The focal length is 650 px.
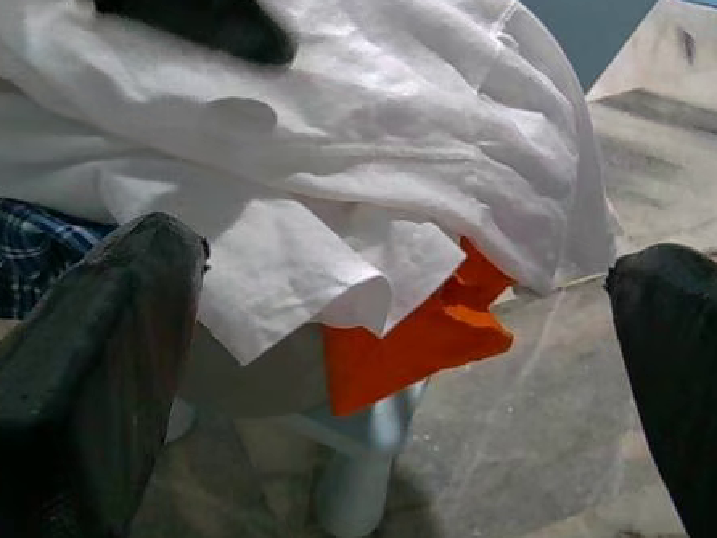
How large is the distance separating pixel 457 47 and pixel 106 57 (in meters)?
0.144

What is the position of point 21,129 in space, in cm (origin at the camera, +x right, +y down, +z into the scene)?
(-13.0, -5.4, 25.1)

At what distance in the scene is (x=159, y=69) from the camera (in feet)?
0.783

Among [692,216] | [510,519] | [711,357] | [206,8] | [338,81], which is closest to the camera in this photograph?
[711,357]

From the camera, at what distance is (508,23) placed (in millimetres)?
289

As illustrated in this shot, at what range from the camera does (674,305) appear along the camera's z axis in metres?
0.080

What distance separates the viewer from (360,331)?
300mm

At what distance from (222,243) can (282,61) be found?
0.245ft

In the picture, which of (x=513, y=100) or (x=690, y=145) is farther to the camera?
(x=690, y=145)

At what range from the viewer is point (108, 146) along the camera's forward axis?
0.249 meters

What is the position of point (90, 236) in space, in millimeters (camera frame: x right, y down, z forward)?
(-107, -13, 259)

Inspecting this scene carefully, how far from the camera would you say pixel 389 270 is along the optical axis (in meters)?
0.267

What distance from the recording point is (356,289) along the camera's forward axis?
25.3 centimetres

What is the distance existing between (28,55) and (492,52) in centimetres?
18.4

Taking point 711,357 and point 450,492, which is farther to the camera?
point 450,492

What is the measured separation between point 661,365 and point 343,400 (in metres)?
0.264

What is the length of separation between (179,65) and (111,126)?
34 mm

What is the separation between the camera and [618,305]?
0.325 ft

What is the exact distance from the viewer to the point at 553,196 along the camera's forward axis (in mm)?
302

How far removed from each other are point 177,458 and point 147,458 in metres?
0.761

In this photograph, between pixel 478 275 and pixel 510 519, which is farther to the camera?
pixel 510 519

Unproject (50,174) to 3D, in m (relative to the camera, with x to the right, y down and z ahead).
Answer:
(-0.121, -0.037, 0.255)

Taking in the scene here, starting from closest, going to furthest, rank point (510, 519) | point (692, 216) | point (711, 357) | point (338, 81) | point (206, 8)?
1. point (711, 357)
2. point (206, 8)
3. point (338, 81)
4. point (510, 519)
5. point (692, 216)
